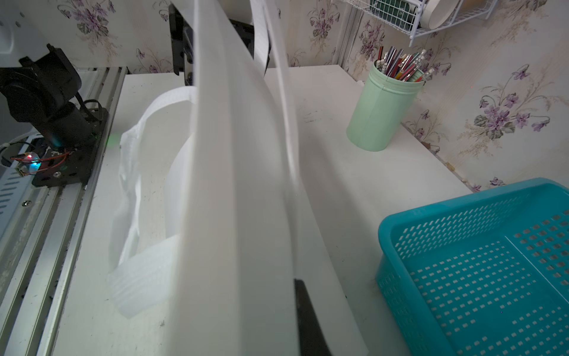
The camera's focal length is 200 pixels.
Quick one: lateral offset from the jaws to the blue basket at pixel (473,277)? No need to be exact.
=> 11 inches to the right, more or less.
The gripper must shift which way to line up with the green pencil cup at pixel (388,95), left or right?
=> Right, as far as I can tell.
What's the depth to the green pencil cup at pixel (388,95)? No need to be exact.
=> Looks like 15 inches.
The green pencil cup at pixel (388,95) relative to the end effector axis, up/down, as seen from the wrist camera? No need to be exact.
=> That's 2 inches up, gripper frame.
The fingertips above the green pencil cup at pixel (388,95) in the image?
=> No.
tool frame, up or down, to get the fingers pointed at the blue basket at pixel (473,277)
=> Move down.
